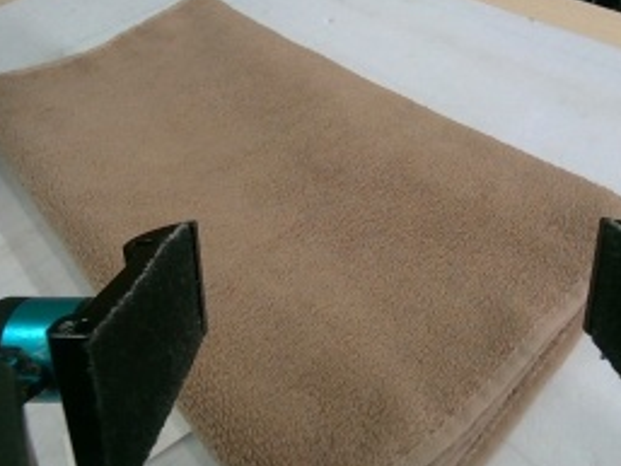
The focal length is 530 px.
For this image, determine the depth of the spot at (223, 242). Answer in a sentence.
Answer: It's 230 millimetres away.
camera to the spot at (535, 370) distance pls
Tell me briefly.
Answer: Estimated at 196 millimetres.
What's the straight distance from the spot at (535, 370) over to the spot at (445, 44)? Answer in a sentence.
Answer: I get 248 millimetres.
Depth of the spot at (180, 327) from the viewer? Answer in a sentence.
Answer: I'd say 92 millimetres.
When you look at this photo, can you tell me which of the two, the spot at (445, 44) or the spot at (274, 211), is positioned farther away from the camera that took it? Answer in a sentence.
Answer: The spot at (445, 44), it's more distant.
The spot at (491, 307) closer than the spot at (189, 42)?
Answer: Yes
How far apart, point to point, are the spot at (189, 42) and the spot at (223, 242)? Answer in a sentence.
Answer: I'd say 186 millimetres.
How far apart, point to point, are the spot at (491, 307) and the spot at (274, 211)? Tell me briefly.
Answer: Looks like 105 millimetres.
